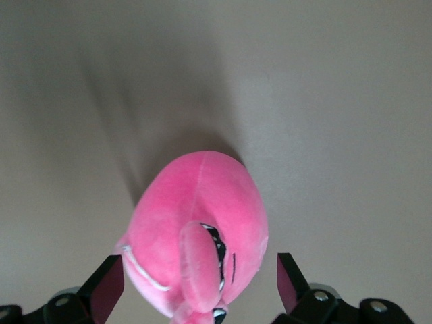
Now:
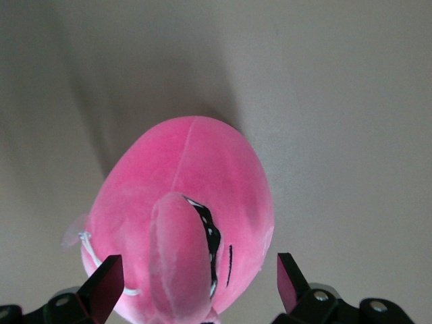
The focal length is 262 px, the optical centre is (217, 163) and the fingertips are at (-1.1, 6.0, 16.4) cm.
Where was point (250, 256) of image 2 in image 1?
[249, 260]
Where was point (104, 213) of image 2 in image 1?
[141, 232]
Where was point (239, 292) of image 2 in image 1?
[242, 288]
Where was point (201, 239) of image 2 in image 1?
[213, 253]
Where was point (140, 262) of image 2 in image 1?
[170, 267]
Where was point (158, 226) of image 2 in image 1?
[186, 245]
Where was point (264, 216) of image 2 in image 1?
[259, 230]
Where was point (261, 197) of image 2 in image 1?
[256, 216]
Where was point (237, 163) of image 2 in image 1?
[238, 191]
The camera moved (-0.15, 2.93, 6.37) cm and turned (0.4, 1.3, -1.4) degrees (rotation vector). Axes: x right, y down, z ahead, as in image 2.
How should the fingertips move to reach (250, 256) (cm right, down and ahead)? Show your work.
In image 1: (249, 260)
Lens distortion: small
Corrected for the turn = (249, 260) rotated by (-0.4, -1.3, 1.4) degrees = (241, 263)
Disparity in x = 241 - 250 = -9 px, too small to triangulate
Depth by eye ≈ 19.1 cm
Right of the camera = (x - centre x) × depth / focal length = (250 - 217) × 19.1 / 262 = 2.4 cm
Down from the camera = (y - centre y) × depth / focal length = (256 - 163) × 19.1 / 262 = 6.8 cm
Offset = (right, down, depth) - fingertips = (2.4, 6.8, 19.1) - (-1.1, 6.0, 16.4) = (3.5, 0.8, 2.7) cm
Between the fingers? no
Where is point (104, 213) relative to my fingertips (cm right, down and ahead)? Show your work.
In image 1: (141, 232)
Lens distortion: small
Corrected for the turn = (141, 232) rotated by (-0.4, -1.3, 1.4) degrees = (133, 232)
Disparity in x = 133 - 104 = 29 px
Pixels from centre = 133 - 217 = -84 px
Depth = (focal length × move right - pixels from centre × move ahead) / disparity = (262 × (-0.15) - (-84) × 6.37) / 29 = (-39.3 - (-535.08)) / 29 = 495.78 / 29 = 17.1 cm
Right of the camera = (x - centre x) × depth / focal length = (104 - 217) × 17.1 / 262 = -7.4 cm
Down from the camera = (y - centre y) × depth / focal length = (213 - 163) × 17.1 / 262 = 3.3 cm
Offset = (right, down, depth) - fingertips = (-7.4, 3.3, 17.1) - (-1.1, 6.0, 16.4) = (-6.3, -2.7, 0.7) cm
Between the fingers? no
